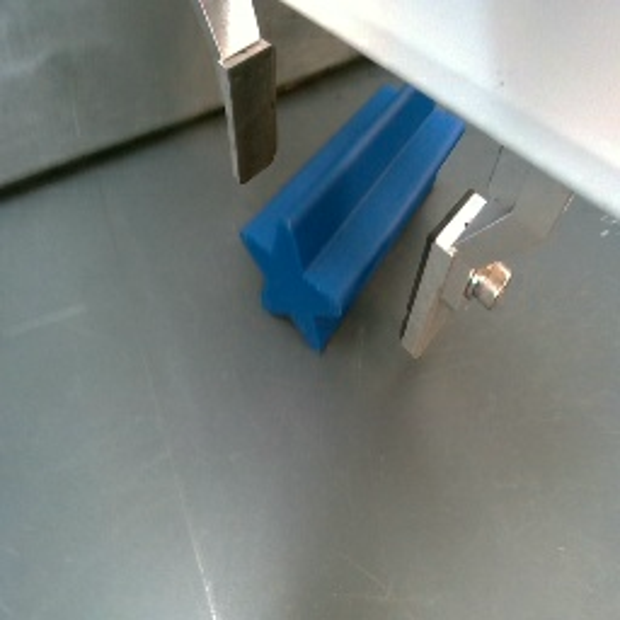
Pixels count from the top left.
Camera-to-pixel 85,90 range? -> ~187mm
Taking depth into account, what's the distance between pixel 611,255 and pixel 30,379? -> ~242mm
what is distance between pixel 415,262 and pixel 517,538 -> ~87mm
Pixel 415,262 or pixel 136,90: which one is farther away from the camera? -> pixel 136,90
